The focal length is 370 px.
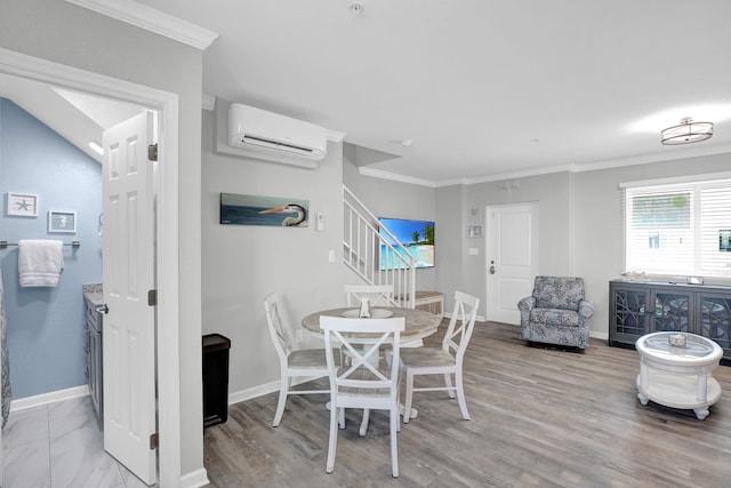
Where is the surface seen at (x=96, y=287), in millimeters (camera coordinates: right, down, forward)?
(-2368, 382, 3240)

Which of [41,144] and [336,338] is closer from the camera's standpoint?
[336,338]

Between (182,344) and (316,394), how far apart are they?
5.28 feet

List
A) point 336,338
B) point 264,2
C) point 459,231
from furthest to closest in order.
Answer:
point 459,231
point 336,338
point 264,2

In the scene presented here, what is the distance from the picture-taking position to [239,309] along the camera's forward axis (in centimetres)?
317

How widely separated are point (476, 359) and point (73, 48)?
14.3 feet

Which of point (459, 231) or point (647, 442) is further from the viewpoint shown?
point (459, 231)

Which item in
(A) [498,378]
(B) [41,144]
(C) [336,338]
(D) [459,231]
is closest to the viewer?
(C) [336,338]

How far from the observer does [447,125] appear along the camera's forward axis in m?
3.74

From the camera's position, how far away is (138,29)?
1890 mm

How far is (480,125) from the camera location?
12.2ft

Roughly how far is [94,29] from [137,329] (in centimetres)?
154

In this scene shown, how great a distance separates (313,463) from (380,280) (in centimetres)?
312

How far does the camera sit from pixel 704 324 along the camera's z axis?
4281 mm

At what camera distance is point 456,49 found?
2.30 m

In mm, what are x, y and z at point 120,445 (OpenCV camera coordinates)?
(-1491, 1224, 2240)

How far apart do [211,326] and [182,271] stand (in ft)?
3.77

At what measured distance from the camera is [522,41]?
221 cm

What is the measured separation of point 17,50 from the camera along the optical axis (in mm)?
1561

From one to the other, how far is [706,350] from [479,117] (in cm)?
278

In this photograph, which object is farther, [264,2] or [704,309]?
[704,309]

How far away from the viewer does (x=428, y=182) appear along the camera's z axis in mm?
6773

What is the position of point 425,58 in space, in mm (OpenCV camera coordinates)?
(395, -1218, 2422)
